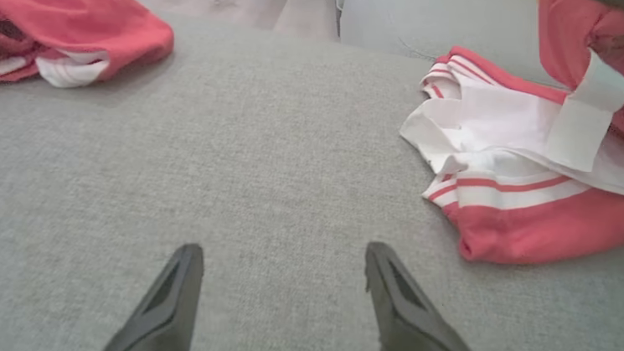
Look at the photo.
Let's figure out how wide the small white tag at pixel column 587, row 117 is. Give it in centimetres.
2.3 cm
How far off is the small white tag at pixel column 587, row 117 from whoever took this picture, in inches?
7.7 in
